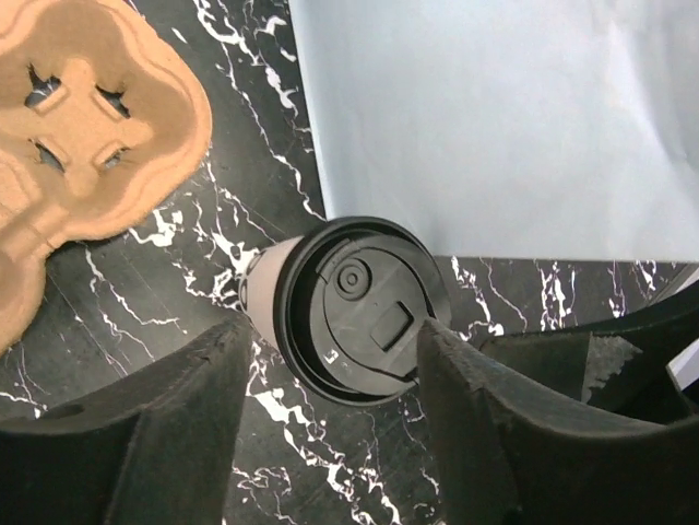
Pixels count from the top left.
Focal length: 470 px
> To help someone find the pulp carrier at 6,197, should I tell them to look right of the black-lidded cup at 360,312 in the image?
no
> A point one quarter of the way from the black-lidded cup at 360,312 toward the pulp carrier at 6,197 lies on which side of the black-lidded cup at 360,312, right or left?
left
